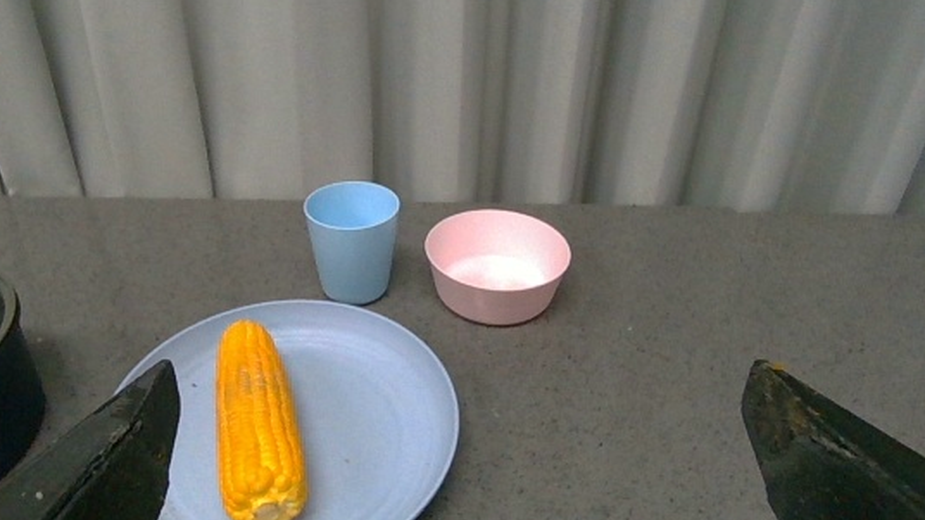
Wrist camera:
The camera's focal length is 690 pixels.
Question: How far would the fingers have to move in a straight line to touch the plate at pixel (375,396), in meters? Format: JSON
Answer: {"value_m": 0.389}

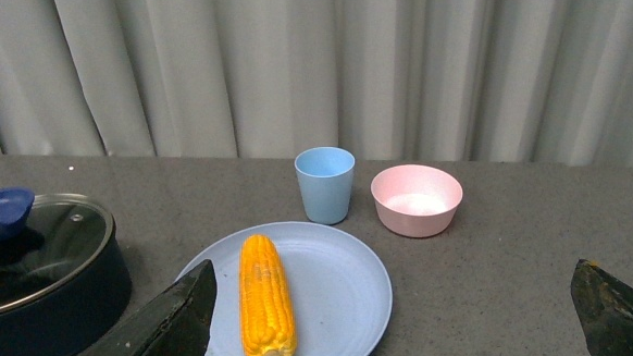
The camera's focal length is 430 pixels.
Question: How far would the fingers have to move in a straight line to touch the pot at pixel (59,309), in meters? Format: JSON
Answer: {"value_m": 0.390}

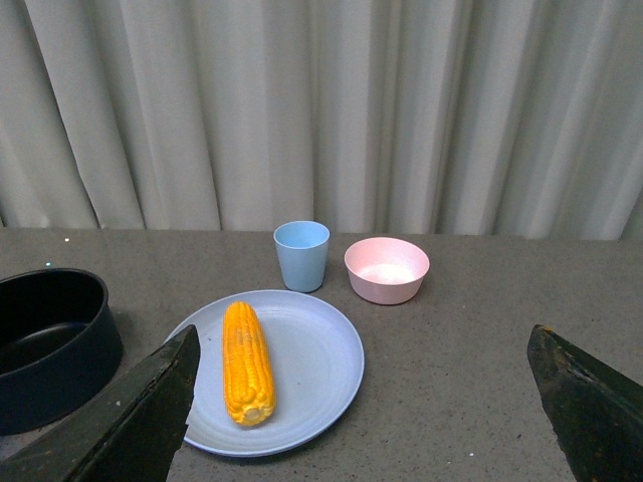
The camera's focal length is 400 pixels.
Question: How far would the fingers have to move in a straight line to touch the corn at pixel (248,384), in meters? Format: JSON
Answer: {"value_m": 0.303}

